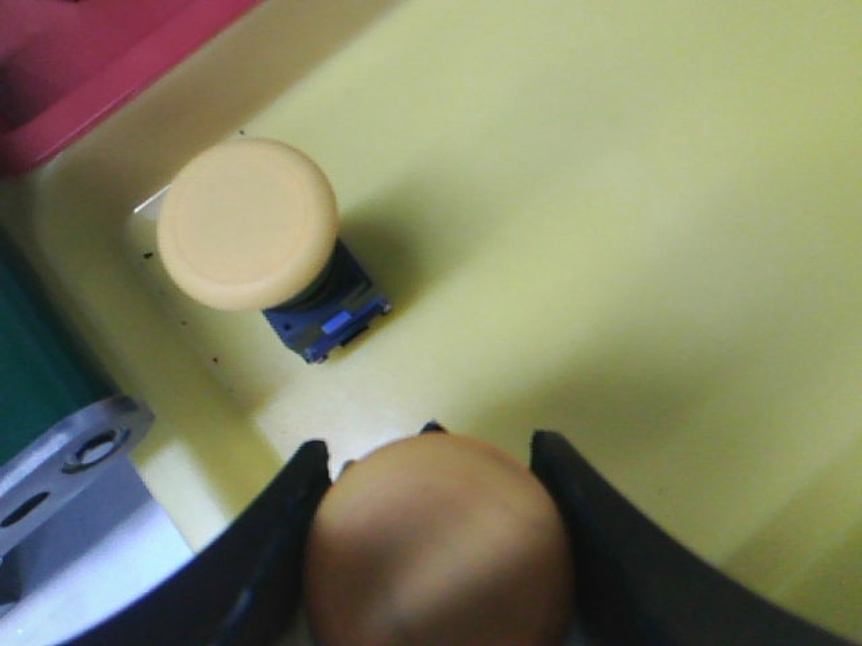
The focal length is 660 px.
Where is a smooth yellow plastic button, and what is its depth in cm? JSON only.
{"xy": [249, 211], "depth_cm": 14.2}
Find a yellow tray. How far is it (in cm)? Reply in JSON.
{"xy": [600, 198], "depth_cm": 21.8}
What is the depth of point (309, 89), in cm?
23.5
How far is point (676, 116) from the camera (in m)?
0.222
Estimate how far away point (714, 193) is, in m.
0.215
